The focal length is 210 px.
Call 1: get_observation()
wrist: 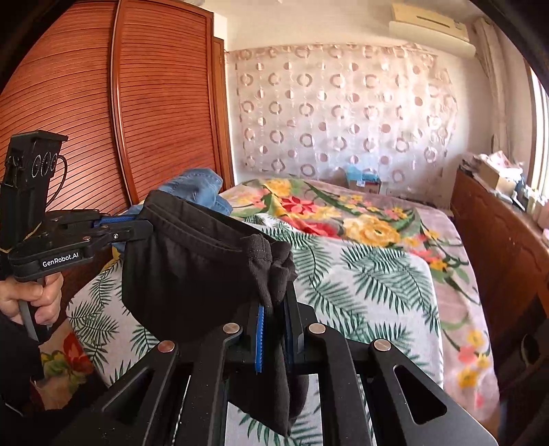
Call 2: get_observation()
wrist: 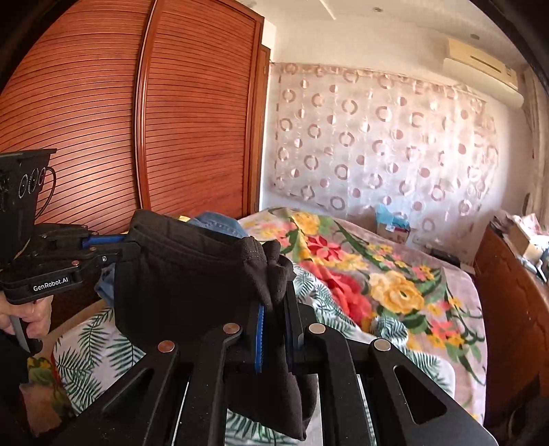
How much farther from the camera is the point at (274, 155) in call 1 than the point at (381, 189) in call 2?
1.4 ft
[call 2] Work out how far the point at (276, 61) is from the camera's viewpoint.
5.7 ft
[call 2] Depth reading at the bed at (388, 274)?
3.1 ft
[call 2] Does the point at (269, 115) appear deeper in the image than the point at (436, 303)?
yes
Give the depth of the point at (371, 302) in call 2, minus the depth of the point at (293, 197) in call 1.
-1.8 ft
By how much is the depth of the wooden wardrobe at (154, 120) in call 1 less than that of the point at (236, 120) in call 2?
0.8 ft
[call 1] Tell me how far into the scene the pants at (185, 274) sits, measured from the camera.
0.5 ft
